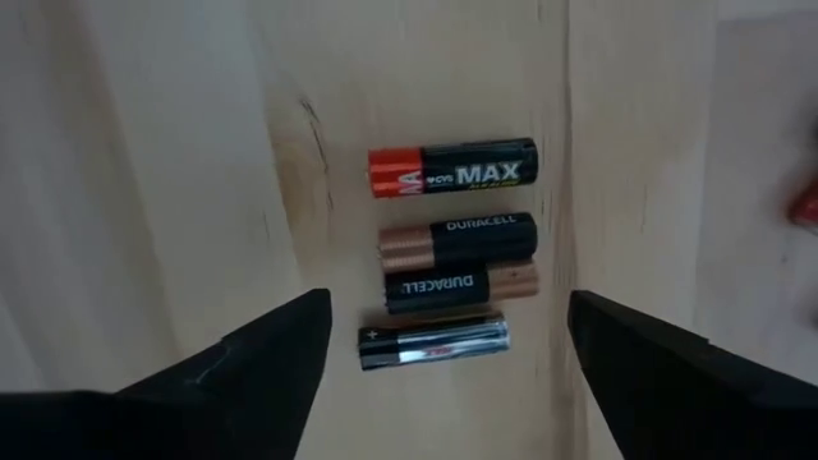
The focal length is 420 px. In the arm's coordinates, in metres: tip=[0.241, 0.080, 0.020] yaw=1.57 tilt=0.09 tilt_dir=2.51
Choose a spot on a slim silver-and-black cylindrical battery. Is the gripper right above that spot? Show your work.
Slim silver-and-black cylindrical battery: pixel (473, 336)
Spot straight below the gripper: (443, 273)
Gap right in the picture ~ 0.011 m
Gap up in the picture ~ -0.023 m
Picture right, in the arm's axes = (cos(yaw), sin(yaw)) = (cos(1.57), sin(1.57)) = (0.001, 1.000)
Picture up, in the arm's axes = (-sin(yaw), cos(yaw)) = (-1.000, 0.001)
Move = gap right * picture right + gap up * picture up = 0.011 * (0.001, 1.000) + (-0.023) * (-1.000, 0.001) = (0.023, 0.011) m
Goal = tip + move = (0.241, 0.080) + (0.023, 0.011) = (0.264, 0.091) m
Distance to move = sqrt(0.023**2 + 0.011**2) = 0.025 m
Lined up (within 0.02 m)? 0.025 >= 0.02, so no
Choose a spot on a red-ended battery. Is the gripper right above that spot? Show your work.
Red-ended battery: pixel (495, 164)
Spot straight below the gripper: (443, 273)
Gap right in the picture ~ 0.015 m
Gap up in the picture ~ 0.034 m
Picture right, in the arm's axes = (cos(yaw), sin(yaw)) = (cos(1.57), sin(1.57)) = (0.001, 1.000)
Picture up, in the arm's axes = (-sin(yaw), cos(yaw)) = (-1.000, 0.001)
Move = gap right * picture right + gap up * picture up = 0.015 * (0.001, 1.000) + 0.034 * (-1.000, 0.001) = (-0.034, 0.015) m
Goal = tip + move = (0.241, 0.080) + (-0.034, 0.015) = (0.207, 0.095) m
Distance to move = sqrt((-0.034)**2 + 0.015**2) = 0.037 m
Lined up (within 0.02 m)? 0.037 >= 0.02, so no
